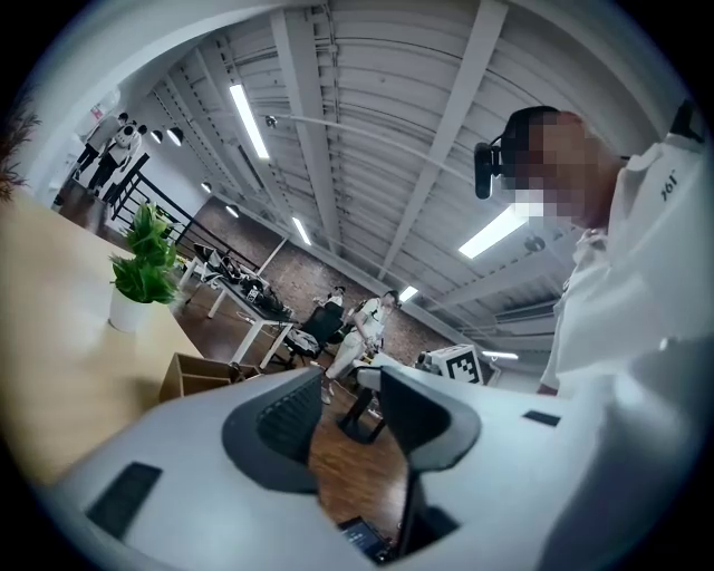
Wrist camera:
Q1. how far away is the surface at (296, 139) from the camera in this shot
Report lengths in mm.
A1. 2125mm

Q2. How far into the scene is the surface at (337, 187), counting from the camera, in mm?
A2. 2741mm

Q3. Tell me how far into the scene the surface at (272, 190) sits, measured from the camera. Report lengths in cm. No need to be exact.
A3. 367cm

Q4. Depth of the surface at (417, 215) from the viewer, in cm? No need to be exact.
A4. 231cm

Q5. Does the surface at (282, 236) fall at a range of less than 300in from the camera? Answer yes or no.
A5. yes

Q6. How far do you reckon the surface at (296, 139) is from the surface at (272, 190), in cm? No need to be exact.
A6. 191cm

